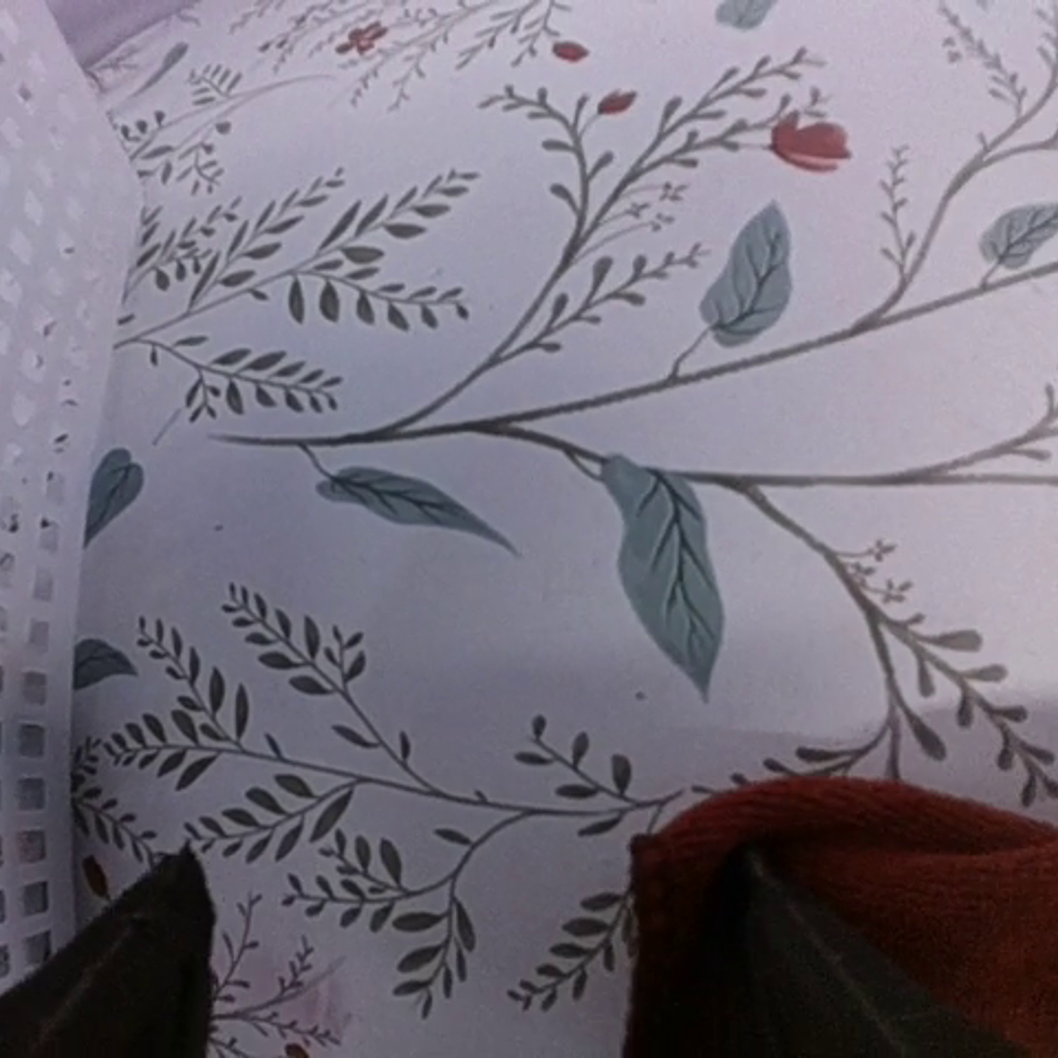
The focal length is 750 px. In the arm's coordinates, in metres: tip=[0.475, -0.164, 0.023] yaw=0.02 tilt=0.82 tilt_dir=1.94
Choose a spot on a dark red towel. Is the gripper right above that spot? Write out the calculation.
Dark red towel: pixel (1037, 926)
Where the gripper would land: (506, 879)
Offset right in the image ~ 0.079 m
Offset up in the image ~ -0.010 m
Image right, in the arm's axes = (cos(yaw), sin(yaw)) = (cos(0.02), sin(0.02)) = (1.000, 0.020)
Image up, in the arm's axes = (-sin(yaw), cos(yaw)) = (-0.020, 1.000)
Move = offset right * image right + offset up * image up = 0.079 * (1.000, 0.020) + (-0.010) * (-0.020, 1.000) = (0.079, -0.008) m
New position = tip + move = (0.475, -0.164) + (0.079, -0.008) = (0.554, -0.172) m
Distance to move = sqrt(0.079**2 + (-0.008)**2) = 0.079 m
Lined up (within 0.02 m)? 0.079 >= 0.02, so no
